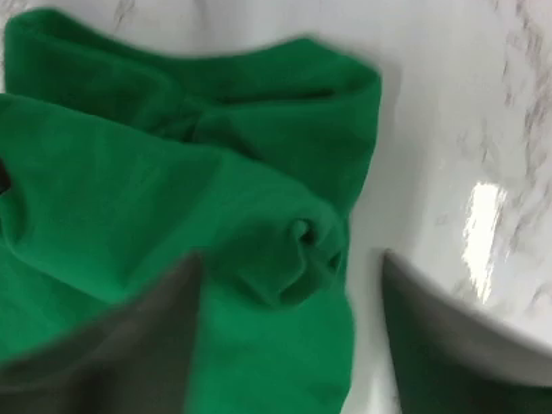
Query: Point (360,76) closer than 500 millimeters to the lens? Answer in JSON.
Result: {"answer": true}
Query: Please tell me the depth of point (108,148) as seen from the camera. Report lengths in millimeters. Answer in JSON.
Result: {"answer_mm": 209}
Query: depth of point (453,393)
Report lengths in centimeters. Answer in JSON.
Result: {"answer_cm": 8}
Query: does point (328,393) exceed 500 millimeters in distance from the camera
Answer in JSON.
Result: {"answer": false}
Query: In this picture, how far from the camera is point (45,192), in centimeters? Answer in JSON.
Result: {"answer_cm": 20}
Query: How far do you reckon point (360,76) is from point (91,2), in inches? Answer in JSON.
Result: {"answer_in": 6}
